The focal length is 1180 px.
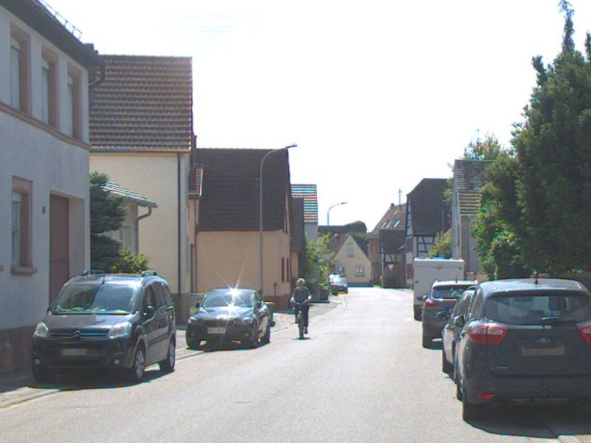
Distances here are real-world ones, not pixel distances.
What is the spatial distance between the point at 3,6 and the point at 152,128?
26.4m

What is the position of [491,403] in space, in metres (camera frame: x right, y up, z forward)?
(2.28, -2.03, 13.55)

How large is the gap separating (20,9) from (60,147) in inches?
144

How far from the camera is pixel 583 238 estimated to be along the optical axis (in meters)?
25.5

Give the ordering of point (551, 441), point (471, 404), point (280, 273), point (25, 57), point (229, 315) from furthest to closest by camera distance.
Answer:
1. point (280, 273)
2. point (229, 315)
3. point (25, 57)
4. point (471, 404)
5. point (551, 441)

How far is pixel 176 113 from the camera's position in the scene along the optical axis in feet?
162

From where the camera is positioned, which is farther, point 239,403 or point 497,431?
point 239,403

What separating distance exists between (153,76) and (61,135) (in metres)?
25.7

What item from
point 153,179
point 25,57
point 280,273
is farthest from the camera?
point 280,273

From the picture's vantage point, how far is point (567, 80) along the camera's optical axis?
2675cm

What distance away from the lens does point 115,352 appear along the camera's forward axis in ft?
63.8

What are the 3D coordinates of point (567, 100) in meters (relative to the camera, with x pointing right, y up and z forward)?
(6.21, 2.66, 26.72)

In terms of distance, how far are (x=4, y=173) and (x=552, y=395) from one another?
12331mm

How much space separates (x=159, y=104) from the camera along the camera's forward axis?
49827mm

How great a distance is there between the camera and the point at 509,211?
27.6 meters

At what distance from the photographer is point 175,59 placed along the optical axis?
5187 cm

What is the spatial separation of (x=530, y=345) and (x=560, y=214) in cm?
1332

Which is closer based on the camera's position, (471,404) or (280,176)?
(471,404)

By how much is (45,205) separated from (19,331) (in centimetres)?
291

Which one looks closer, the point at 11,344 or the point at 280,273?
the point at 11,344

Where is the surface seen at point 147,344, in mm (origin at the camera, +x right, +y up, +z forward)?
(-2542, -2040, 20703)

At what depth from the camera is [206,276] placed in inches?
2646

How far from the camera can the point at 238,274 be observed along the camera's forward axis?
67.2 metres
